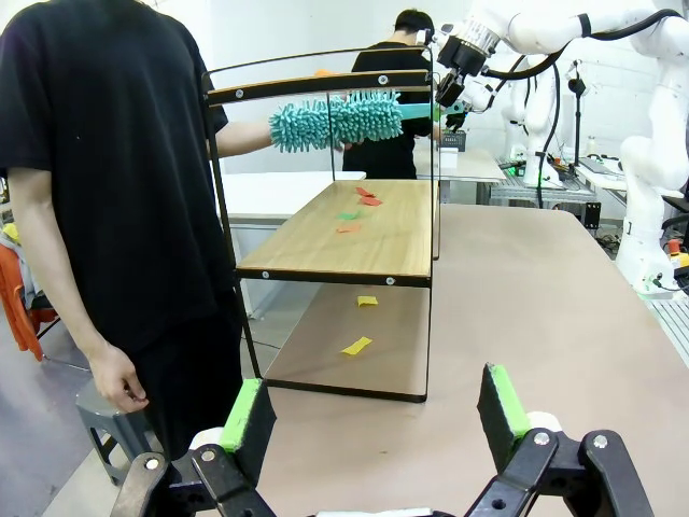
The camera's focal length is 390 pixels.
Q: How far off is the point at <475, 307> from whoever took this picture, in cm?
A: 59.1 centimetres.
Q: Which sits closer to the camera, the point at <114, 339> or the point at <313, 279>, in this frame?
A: I'd say the point at <313, 279>.
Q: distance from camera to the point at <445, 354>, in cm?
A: Close to 49.5 centimetres.
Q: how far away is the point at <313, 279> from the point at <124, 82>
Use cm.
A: The distance is about 40.4 centimetres.
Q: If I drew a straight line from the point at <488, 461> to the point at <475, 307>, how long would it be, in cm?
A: approx 29.3 centimetres
